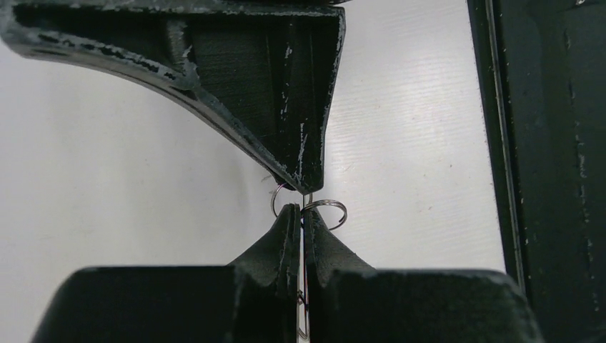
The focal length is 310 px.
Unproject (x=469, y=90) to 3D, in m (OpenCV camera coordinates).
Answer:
(0.167, -0.086, 0.316)

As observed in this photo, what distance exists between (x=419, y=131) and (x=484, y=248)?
0.473 ft

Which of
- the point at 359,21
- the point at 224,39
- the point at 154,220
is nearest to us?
the point at 224,39

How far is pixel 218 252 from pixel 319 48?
27.1 cm

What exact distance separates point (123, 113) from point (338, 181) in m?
0.238

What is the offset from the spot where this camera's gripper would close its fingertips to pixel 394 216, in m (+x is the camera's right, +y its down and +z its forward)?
(0.095, 0.026, 0.179)

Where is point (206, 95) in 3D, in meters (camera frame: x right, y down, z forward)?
(-0.034, -0.026, 0.104)

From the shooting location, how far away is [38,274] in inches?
13.56

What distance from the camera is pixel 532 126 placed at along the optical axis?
32.0 centimetres

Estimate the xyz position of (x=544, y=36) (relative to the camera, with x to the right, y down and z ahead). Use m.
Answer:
(0.241, -0.140, 0.311)

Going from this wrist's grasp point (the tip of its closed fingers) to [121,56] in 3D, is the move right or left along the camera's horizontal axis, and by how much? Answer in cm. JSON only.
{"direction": "left", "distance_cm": 4.8}

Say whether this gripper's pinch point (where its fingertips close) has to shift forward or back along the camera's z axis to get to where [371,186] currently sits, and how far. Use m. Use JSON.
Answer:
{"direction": "forward", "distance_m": 0.177}

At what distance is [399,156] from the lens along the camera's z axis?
32.3 cm

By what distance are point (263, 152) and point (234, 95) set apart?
0.026m

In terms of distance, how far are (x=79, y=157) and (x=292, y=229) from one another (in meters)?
0.331

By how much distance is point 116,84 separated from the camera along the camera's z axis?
32.4 cm

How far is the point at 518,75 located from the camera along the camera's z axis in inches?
12.46

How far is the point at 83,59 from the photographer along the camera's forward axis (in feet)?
0.257

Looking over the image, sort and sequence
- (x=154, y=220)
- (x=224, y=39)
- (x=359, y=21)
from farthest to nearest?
(x=154, y=220), (x=359, y=21), (x=224, y=39)

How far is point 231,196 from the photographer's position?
0.331 meters

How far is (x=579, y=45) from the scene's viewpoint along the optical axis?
310 mm

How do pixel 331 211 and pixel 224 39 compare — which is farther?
pixel 331 211

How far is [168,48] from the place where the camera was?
89 millimetres

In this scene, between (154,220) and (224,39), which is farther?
(154,220)

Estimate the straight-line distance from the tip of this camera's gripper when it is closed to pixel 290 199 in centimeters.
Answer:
18.1

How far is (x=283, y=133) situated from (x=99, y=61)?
7.0 cm
